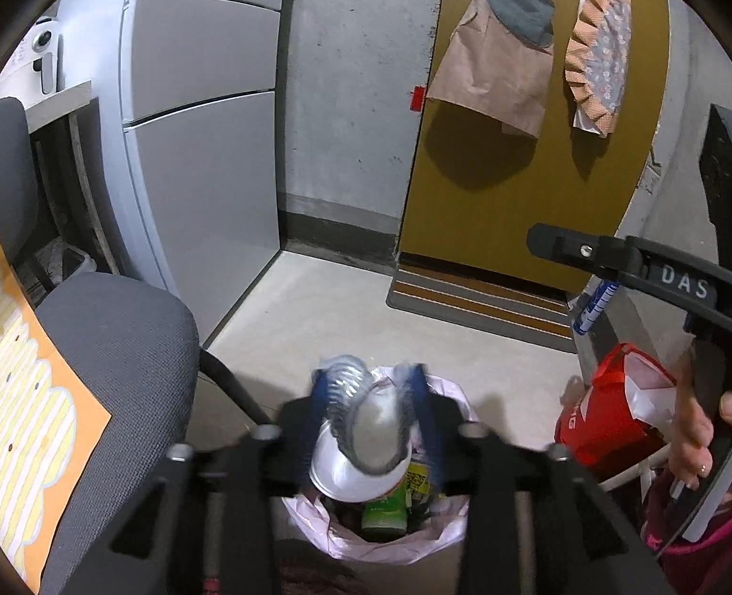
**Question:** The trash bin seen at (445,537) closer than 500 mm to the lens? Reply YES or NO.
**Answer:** YES

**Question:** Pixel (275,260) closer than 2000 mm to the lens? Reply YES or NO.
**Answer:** YES

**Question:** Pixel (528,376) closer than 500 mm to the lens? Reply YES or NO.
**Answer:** NO

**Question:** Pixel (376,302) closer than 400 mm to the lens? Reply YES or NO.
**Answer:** NO

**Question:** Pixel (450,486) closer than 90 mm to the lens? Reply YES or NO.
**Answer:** YES

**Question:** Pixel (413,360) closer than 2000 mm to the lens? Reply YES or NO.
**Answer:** YES

